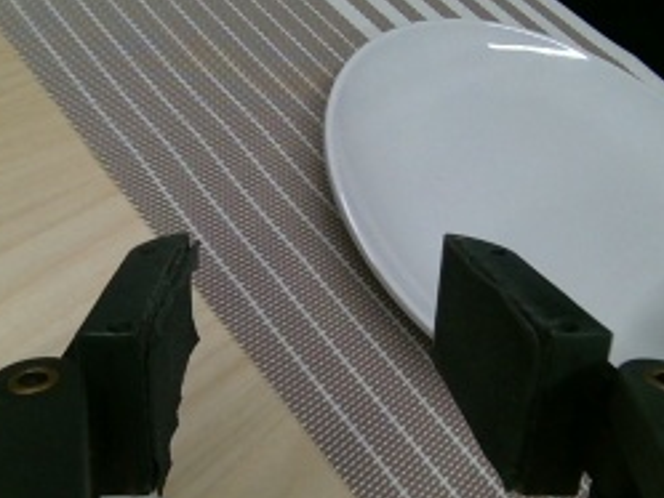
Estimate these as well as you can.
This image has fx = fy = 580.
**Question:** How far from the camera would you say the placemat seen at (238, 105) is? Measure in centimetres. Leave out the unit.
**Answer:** 23.6

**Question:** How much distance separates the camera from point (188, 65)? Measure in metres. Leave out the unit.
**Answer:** 0.241

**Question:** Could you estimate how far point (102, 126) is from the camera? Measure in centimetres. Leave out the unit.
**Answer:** 20.8

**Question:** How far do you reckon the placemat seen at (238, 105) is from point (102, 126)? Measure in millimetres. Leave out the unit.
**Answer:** 56

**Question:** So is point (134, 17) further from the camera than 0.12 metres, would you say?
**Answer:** Yes

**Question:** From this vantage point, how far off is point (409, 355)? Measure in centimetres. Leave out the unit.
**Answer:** 19.6

